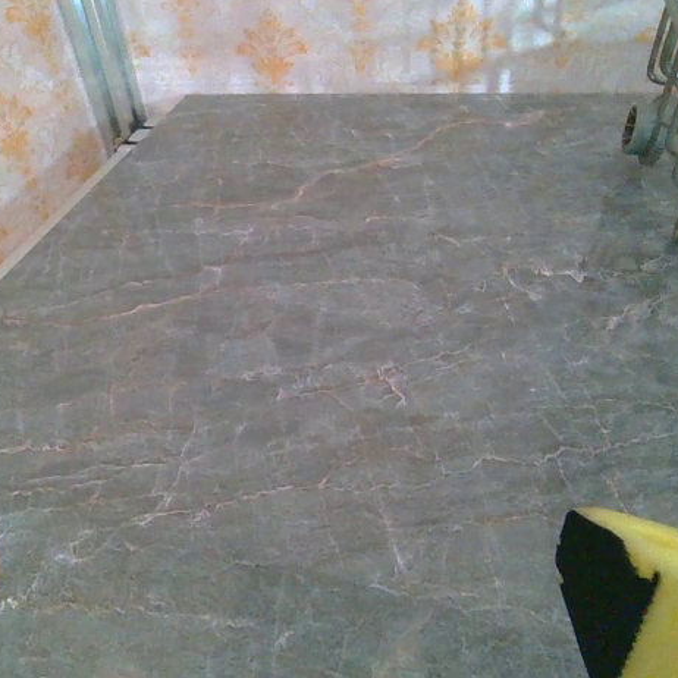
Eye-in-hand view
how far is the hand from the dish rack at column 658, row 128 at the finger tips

32.8 centimetres

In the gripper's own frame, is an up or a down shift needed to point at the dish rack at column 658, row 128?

up

